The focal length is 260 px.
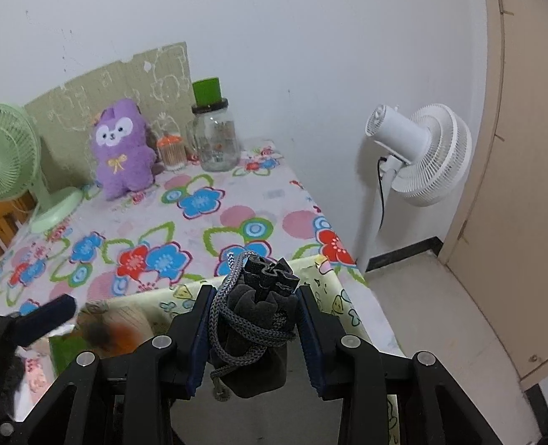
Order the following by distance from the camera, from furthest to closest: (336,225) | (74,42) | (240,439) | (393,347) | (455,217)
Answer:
(455,217), (336,225), (74,42), (393,347), (240,439)

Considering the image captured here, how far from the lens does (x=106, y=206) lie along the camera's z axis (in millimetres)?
456

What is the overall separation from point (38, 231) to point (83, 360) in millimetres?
591

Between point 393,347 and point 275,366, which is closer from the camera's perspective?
point 275,366

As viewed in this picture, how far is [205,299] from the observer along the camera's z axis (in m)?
0.103

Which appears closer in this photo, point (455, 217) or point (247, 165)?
point (247, 165)

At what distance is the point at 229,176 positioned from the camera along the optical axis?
492 mm

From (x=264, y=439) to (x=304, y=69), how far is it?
2.267 ft

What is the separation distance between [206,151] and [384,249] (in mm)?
919

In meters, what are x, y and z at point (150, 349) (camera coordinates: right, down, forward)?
(-0.039, 0.041, 0.069)

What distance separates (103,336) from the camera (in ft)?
0.493

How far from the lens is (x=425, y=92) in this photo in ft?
2.159

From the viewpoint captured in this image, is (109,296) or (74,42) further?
(74,42)

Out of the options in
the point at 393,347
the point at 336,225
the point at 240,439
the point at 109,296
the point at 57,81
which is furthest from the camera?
the point at 336,225

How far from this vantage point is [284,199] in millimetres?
419

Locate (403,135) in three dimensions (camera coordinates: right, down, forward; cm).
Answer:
(31.0, -20.5, 53.4)

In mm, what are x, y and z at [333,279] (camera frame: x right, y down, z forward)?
(40, 38, 168)

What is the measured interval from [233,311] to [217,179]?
0.414m

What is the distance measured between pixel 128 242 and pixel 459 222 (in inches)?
50.61

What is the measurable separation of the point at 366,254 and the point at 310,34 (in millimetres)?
755

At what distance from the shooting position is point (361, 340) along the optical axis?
3.05 inches

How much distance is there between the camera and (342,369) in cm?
7.0

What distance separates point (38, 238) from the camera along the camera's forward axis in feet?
1.273
